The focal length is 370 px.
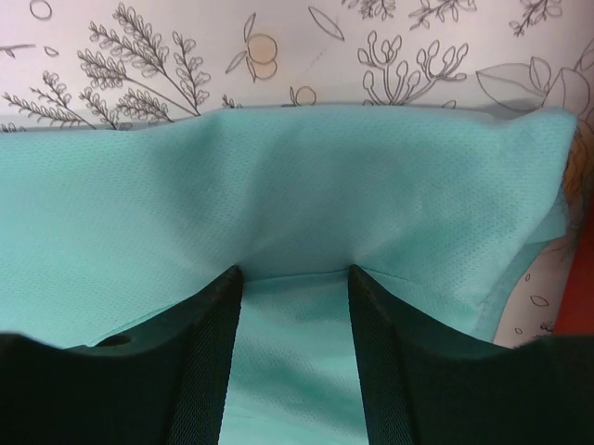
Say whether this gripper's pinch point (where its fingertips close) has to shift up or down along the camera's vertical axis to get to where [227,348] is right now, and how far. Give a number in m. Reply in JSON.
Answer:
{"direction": "down", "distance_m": 0.020}

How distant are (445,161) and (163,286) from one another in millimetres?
117

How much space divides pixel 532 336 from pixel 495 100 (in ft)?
0.368

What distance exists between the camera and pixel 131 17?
0.113 metres

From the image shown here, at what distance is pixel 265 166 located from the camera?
12.7 centimetres

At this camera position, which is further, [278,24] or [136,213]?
[136,213]

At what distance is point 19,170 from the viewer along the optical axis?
12.9 centimetres

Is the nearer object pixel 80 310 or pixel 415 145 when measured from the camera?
pixel 415 145

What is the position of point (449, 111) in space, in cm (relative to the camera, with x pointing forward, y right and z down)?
(12.1, 5.1, -3.8)

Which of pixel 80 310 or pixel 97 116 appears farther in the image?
pixel 80 310

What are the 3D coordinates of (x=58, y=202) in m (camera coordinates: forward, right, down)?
(0.134, -0.089, -0.009)

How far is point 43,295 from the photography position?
151mm

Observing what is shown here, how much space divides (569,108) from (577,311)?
0.078 meters

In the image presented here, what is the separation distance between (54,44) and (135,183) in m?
0.050

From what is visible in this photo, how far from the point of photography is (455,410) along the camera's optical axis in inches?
2.13

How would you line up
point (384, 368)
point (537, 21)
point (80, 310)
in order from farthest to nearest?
point (80, 310) → point (537, 21) → point (384, 368)

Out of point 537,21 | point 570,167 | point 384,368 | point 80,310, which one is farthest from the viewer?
point 80,310

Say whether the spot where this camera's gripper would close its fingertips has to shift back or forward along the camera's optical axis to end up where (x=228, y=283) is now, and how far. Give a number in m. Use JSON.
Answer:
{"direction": "back", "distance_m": 0.027}

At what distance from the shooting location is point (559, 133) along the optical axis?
0.112 meters

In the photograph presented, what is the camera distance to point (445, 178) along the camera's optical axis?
12.5cm

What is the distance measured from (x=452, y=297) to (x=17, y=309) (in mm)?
180

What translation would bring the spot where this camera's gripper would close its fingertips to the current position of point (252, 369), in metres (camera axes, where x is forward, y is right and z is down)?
(0.013, -0.018, 0.045)

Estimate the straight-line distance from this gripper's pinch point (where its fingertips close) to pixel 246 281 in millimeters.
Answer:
20

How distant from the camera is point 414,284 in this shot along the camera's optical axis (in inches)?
5.67

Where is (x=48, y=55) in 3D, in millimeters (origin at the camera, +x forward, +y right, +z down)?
(118, -81, -56)

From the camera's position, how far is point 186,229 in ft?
0.449

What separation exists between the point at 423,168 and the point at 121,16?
0.109 metres
